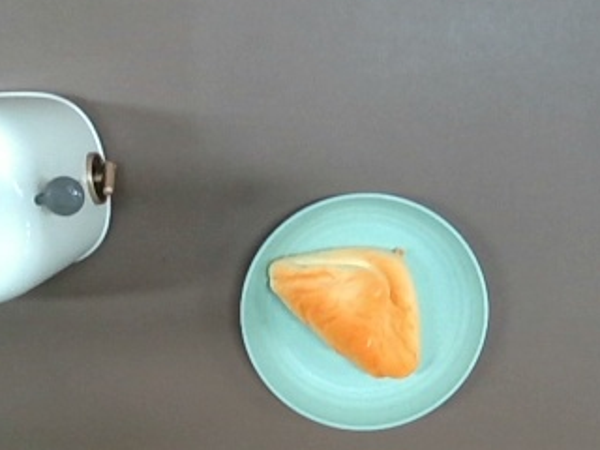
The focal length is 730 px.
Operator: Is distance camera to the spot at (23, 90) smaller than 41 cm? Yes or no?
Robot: no
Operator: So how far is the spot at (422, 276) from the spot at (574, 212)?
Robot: approximately 135 mm
